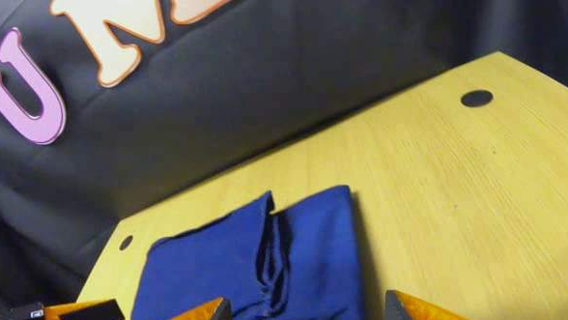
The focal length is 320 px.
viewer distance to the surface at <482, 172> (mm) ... 323
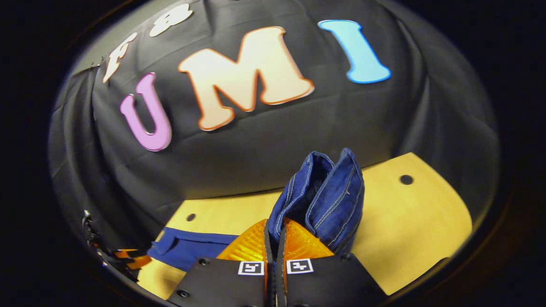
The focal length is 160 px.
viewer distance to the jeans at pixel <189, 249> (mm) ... 330
